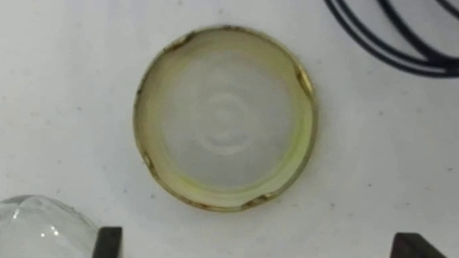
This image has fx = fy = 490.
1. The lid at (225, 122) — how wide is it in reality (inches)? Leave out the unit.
2.7
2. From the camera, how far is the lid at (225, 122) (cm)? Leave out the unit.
18.5
